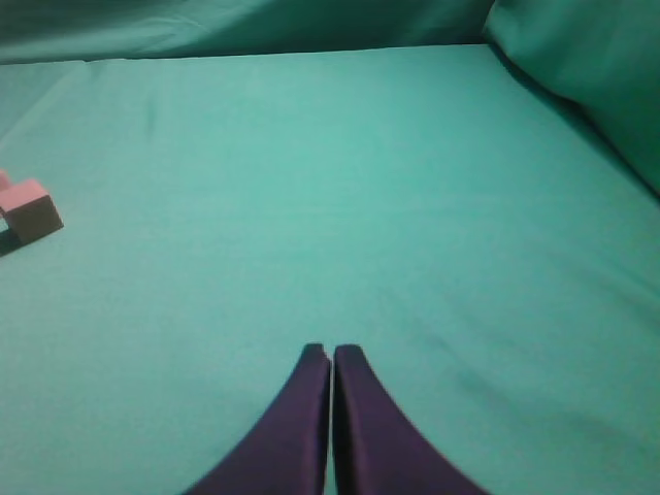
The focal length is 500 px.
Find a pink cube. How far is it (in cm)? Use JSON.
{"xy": [28, 210], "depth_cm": 35.3}
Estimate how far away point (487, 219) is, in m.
0.348
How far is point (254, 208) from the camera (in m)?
0.370
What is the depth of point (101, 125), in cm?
49.7
